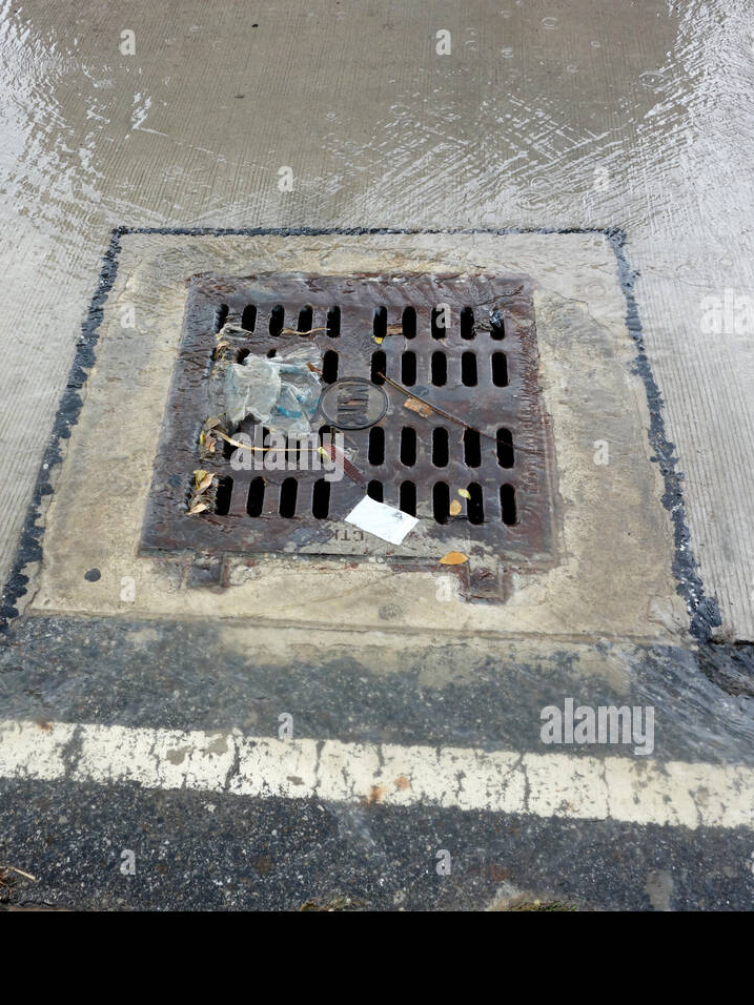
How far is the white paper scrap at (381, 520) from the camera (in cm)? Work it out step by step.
Opposite edges: (354, 506), (409, 533)
Real size: about 15.2 cm
Apparent size = sqrt((409 - 354)^2 + (533 - 506)^2) = 61 px
Focal length: about 900 px
Depth = focal length * real size / apparent size = 900 * 15.2 / 61 = 224.3 cm
